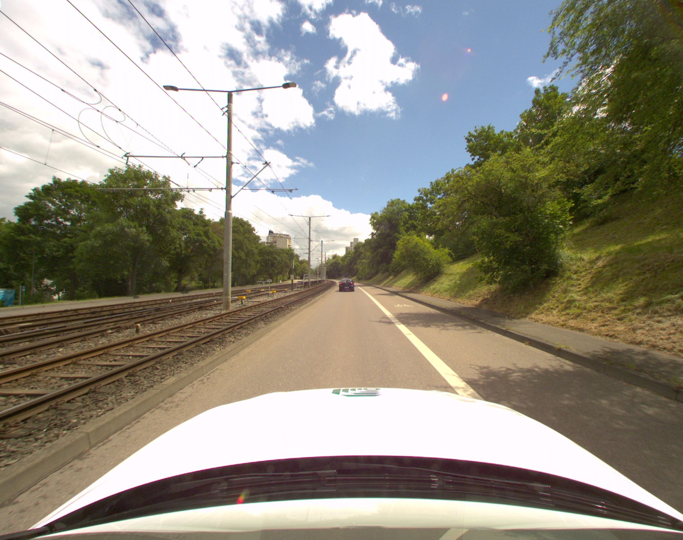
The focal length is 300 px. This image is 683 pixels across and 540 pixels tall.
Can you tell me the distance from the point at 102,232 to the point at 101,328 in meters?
17.6

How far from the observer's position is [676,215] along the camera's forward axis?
11588 millimetres

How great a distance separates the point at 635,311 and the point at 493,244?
6303 mm

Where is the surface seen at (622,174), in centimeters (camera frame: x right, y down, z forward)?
(572, -191, 585)

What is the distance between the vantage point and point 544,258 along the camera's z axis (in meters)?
11.1

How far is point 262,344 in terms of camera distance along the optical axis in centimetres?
689

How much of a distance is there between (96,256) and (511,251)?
26085 millimetres

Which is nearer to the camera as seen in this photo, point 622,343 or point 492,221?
point 622,343

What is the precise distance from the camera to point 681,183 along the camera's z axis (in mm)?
5201

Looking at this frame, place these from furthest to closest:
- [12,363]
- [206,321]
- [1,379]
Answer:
[206,321] → [12,363] → [1,379]

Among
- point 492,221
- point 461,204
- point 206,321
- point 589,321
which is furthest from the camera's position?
point 461,204

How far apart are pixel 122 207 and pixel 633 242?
31.0 metres

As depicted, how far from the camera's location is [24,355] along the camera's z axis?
596 cm

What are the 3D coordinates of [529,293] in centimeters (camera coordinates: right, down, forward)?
(710, 89, 1088)

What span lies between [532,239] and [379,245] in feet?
153

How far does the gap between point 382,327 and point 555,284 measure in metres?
6.44

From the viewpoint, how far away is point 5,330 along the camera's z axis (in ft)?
26.2

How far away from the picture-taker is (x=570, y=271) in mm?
9815

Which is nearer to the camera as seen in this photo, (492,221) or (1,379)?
(1,379)

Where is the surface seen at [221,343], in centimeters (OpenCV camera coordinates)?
(-266, 162, 669)

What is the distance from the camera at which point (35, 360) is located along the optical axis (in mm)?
5666

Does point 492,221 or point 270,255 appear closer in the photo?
point 492,221

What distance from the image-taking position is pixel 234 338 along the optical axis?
7.22 metres
